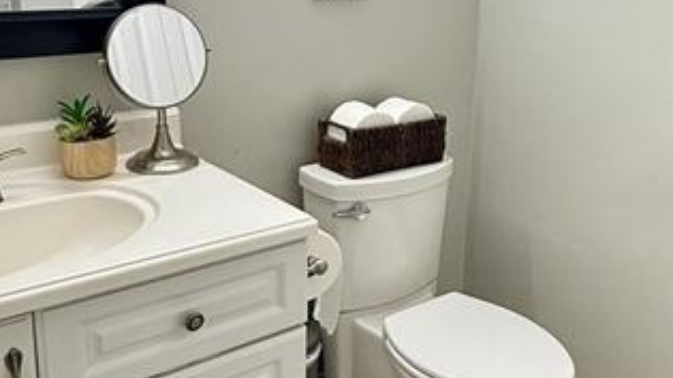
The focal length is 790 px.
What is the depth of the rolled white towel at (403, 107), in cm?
199.8
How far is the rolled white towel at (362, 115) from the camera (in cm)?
193.1
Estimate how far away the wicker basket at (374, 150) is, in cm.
195.2
